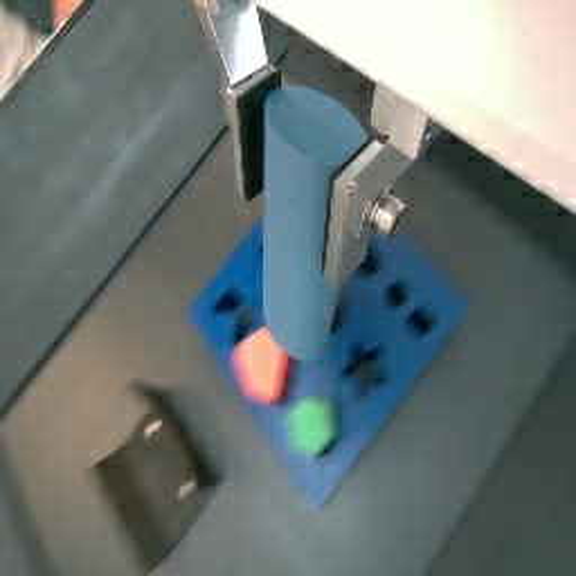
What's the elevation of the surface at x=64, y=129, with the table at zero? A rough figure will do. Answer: 10 cm
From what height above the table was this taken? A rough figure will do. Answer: 44 cm
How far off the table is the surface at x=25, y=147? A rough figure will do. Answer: 12 cm
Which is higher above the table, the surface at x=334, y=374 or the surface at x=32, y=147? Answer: the surface at x=32, y=147
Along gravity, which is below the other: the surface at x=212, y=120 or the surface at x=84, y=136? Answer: the surface at x=212, y=120
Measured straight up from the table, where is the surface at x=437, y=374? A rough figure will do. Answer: 0 cm
